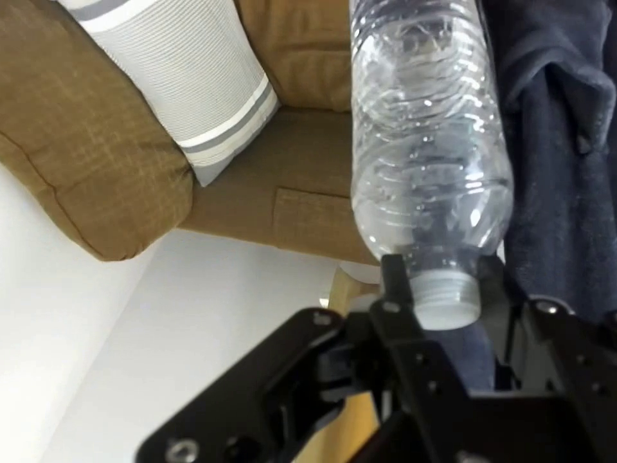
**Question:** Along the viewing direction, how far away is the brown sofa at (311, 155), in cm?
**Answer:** Somewhere near 122 centimetres.

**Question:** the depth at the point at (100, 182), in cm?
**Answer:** 108 centimetres, roughly.

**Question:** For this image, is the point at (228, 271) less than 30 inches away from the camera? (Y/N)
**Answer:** N.

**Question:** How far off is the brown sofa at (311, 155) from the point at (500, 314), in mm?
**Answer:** approx 1106 millimetres

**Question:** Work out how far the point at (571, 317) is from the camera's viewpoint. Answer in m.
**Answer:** Its depth is about 0.12 metres.

